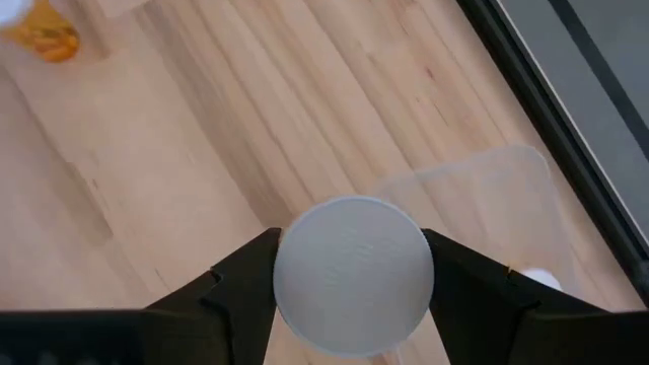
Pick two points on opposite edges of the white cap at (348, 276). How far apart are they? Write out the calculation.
Physical size ≈ 4.4 cm
Edge pixels: (274, 276), (433, 276)
Size in pixels = 433 − 274 = 159 px
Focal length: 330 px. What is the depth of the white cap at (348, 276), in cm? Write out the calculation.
Depth = focal length × physical size ÷ size in pixels = 330 × 4.4 ÷ 159 = 9.1 cm
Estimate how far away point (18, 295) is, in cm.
26.9
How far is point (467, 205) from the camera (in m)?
0.313
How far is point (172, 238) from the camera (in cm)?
28.4
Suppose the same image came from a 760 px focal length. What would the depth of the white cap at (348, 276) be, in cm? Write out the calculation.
Depth = focal length × physical size ÷ size in pixels = 760 × 4.4 ÷ 159 = 21.0 cm
